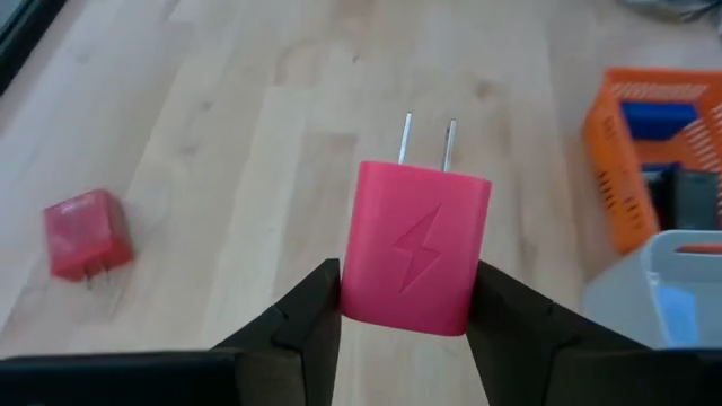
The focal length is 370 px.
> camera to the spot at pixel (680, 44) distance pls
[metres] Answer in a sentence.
It's about 0.385 m away.
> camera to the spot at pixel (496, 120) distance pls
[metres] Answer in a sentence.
It's about 0.341 m away.
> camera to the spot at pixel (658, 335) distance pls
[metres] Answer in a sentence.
It's about 0.189 m away.
